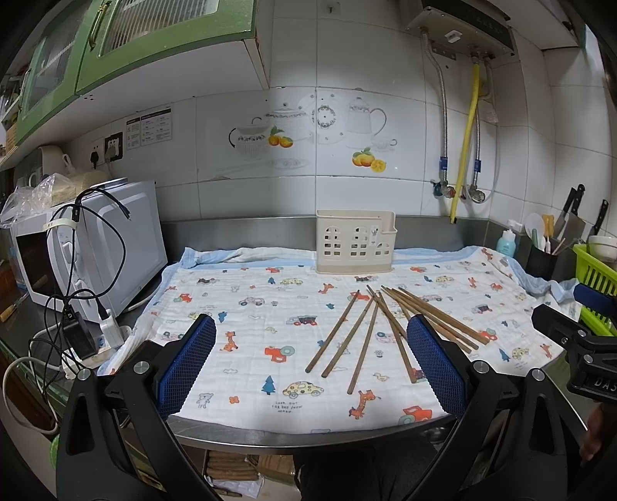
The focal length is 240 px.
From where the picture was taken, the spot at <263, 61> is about 34.6 cm away.
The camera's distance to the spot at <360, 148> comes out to 60.3 cm.
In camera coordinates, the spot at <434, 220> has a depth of 67.5 cm.
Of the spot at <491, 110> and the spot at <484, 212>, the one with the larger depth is the spot at <484, 212>.
